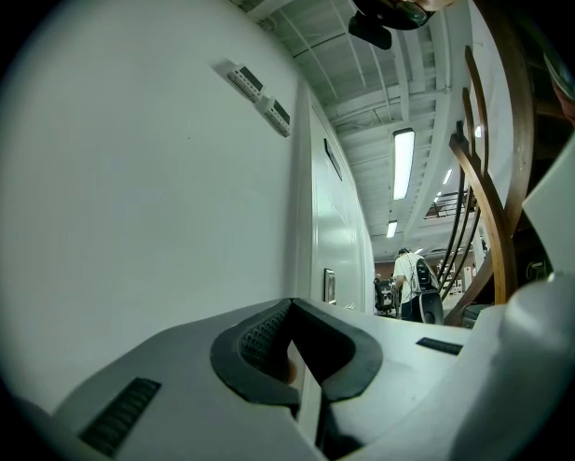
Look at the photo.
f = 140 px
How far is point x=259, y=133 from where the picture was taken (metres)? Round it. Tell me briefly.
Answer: The estimated depth of point x=259, y=133 from the camera is 0.24 m.
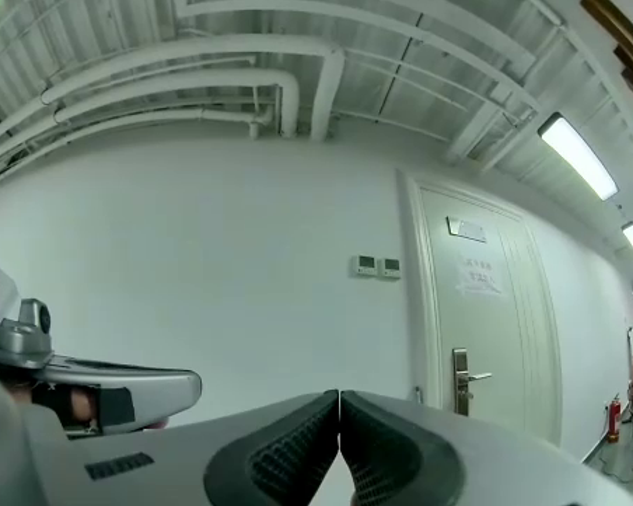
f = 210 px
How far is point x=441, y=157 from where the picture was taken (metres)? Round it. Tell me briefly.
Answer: The estimated depth of point x=441, y=157 from the camera is 1.32 m.
